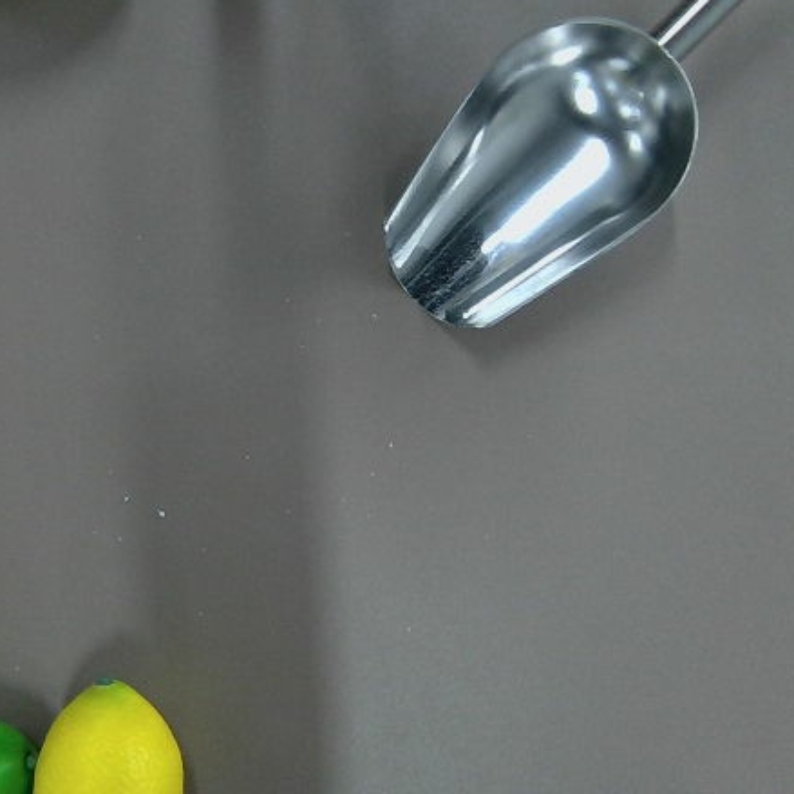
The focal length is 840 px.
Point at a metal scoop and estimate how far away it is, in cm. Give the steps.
Location: (568, 147)
Edge pixels: (523, 40), (685, 171)
Apparent size = √((685 - 523)² + (171 - 40)²) = 208 px
Real size ≈ 9.1 cm
Distance = focal length · real size / apparent size = 840 · 9.1 / 208 = 36.8 cm
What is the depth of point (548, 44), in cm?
37.2
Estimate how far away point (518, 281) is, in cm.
37.7
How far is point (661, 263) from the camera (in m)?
0.391
